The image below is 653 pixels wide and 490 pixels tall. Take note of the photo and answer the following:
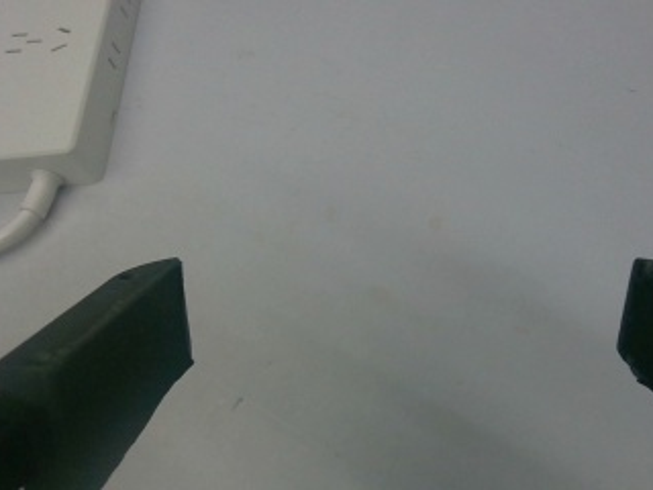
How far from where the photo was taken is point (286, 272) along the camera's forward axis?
19.3 centimetres

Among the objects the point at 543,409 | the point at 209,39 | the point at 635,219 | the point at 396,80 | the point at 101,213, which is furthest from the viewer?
the point at 209,39

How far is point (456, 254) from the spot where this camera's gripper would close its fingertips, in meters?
0.088

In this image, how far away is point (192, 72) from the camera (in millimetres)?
257

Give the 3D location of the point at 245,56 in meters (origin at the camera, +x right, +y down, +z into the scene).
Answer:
(-0.046, -0.109, 0.260)

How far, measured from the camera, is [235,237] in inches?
8.03

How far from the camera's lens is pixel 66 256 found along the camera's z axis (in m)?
0.207

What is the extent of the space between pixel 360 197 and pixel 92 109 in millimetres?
138

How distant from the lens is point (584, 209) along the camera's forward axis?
0.637ft

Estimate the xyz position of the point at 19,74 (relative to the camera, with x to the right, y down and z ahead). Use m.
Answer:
(-0.152, -0.085, 0.231)

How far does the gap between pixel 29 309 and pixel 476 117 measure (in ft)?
0.738

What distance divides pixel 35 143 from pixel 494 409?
0.225 meters

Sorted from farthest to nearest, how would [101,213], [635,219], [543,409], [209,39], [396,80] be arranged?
[209,39], [396,80], [101,213], [635,219], [543,409]

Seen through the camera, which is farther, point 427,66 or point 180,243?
point 427,66

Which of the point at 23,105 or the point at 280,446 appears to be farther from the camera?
the point at 23,105

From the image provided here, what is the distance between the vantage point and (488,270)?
0.607ft

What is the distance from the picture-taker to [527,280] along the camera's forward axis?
181 millimetres

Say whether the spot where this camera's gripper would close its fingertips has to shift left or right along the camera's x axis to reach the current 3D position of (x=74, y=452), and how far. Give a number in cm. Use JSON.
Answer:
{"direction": "left", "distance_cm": 5.2}

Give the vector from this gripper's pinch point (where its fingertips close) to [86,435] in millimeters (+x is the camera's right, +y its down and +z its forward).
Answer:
(-52, 21, -46)

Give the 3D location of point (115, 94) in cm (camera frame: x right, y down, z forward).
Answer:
(-11.3, -8.1, 24.8)

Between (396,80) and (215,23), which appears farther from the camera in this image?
(215,23)

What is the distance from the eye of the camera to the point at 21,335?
7.53 inches

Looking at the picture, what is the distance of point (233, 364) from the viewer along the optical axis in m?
0.177

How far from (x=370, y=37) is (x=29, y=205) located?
197 millimetres

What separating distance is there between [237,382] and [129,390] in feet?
0.340

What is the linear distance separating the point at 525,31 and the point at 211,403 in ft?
0.846

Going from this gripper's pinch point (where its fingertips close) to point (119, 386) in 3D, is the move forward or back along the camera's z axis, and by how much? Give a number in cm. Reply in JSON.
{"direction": "back", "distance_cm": 4.0}
